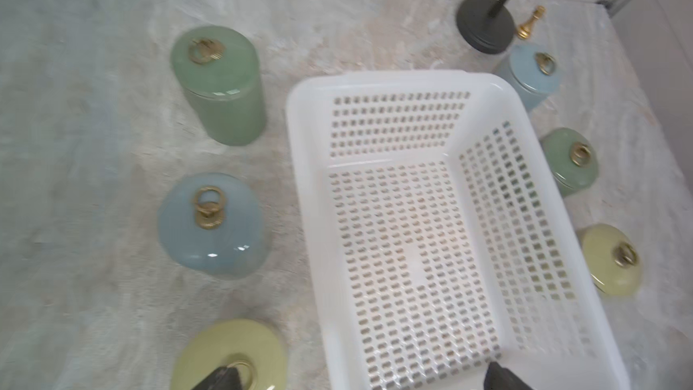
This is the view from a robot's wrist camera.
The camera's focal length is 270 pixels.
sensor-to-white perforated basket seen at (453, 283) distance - 339 millimetres.
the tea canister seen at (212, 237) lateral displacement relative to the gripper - Left: 120 millimetres.
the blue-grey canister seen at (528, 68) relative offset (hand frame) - Right: 214 millimetres, then up: 97 millimetres, then forward: 338 millimetres.
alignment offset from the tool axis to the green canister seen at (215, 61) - Left: 138 millimetres, then up: 99 millimetres.
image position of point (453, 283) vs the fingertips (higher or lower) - Higher.
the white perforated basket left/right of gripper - Right.
